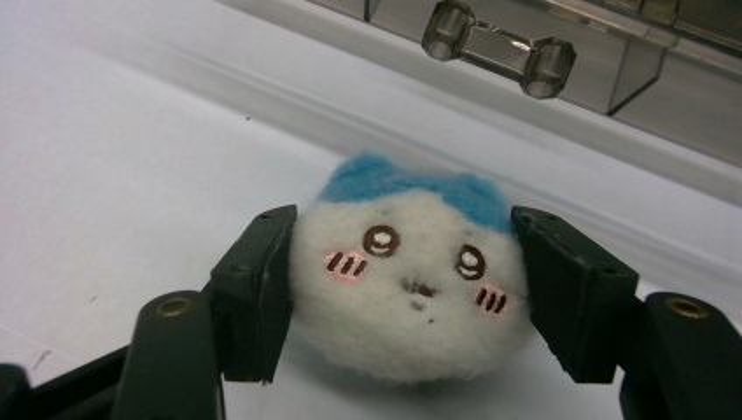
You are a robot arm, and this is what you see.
What width must the gripper clear to close on the small round plush toy, in centimetres? Roughly is fine. Don't use digits.

Five centimetres.

